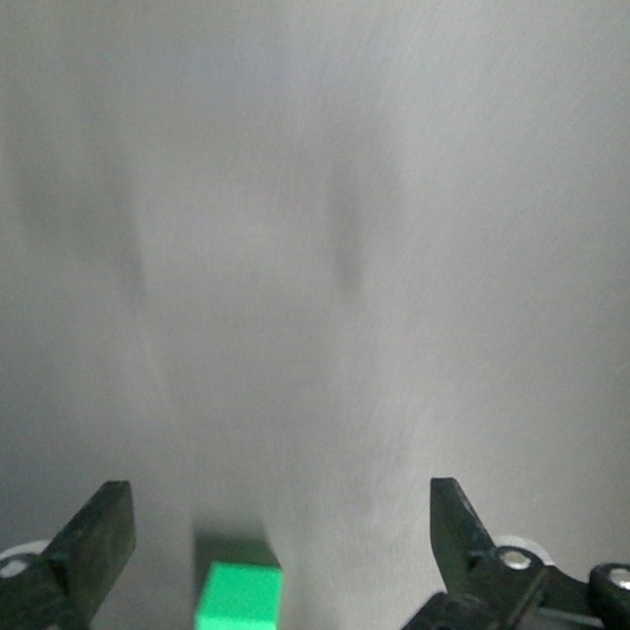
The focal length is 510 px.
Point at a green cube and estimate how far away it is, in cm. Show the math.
Position in the image: (242, 593)
Endpoints: (202, 596), (280, 596)
Apparent size = 280 - 202 = 78 px
True size ≈ 3.6 cm
Distance = focal length · true size / apparent size = 510 · 3.6 / 78 = 23.5 cm
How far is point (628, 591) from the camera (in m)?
0.09
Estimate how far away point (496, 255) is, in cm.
21.8
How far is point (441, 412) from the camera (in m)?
0.23
